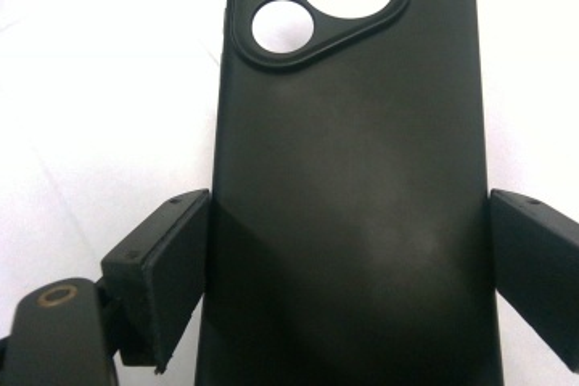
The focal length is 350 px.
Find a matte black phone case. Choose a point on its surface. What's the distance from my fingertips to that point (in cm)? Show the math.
Where the fingertips would meet: at (342, 213), depth ≈ 11.2 cm
Matte black phone case: at (349, 298), depth ≈ 7.8 cm
Ahead = object depth − fingertip depth = 7.8 − 11.2 = -3.4 cm
Right of the fingertips ≈ -0.1 cm
Down from the fingertips ≈ 1.7 cm
Distance = √(ahead² + right² + down²) = √((-3.4)² + (-0.1)² + 1.7²) = 3.8 cm
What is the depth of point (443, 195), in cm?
8.2
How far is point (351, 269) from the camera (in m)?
0.078
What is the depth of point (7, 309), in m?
0.142
